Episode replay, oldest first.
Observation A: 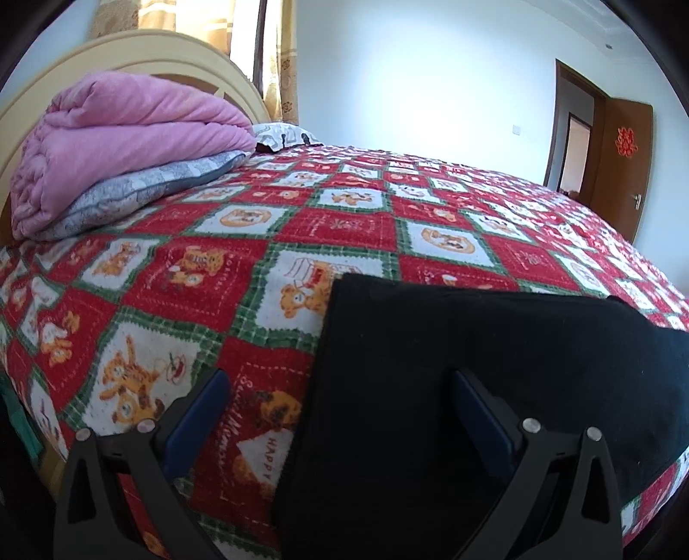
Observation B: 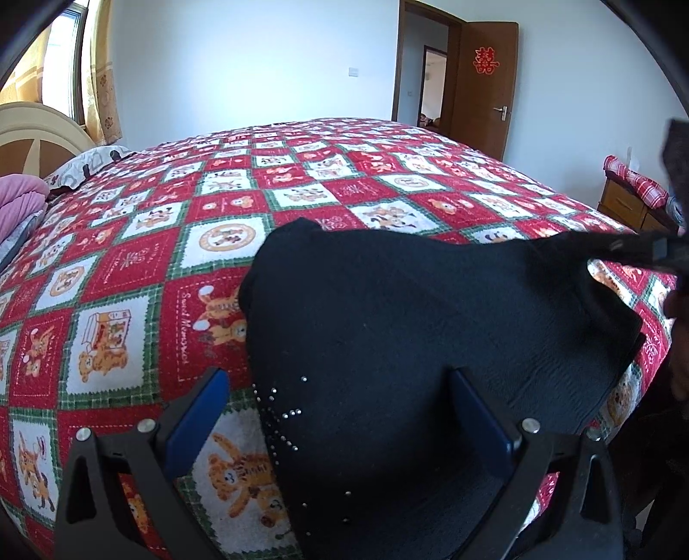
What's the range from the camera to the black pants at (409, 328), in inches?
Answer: 4.1
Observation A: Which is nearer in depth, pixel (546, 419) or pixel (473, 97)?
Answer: pixel (546, 419)
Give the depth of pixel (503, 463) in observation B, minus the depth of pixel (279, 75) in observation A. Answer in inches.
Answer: -46.2
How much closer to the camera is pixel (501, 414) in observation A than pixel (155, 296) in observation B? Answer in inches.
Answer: 3.6
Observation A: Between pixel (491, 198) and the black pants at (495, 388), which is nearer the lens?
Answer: black pants at (495, 388)
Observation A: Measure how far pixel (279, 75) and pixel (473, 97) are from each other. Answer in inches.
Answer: 64.1
